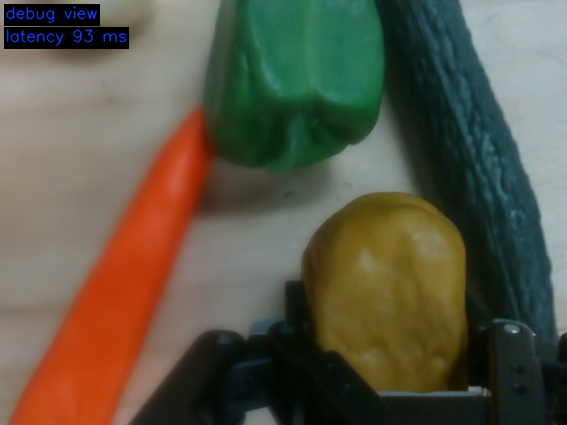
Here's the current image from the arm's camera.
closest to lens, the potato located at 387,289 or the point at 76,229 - the potato located at 387,289
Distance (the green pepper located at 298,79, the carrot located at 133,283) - 10.5 centimetres
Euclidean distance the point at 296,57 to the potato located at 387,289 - 9.2 centimetres
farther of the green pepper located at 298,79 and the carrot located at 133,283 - the carrot
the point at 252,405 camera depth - 13.1 centimetres
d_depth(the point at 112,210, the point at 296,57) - 5.9 centimetres
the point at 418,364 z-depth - 14.2 centimetres
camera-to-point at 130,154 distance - 25.5 centimetres
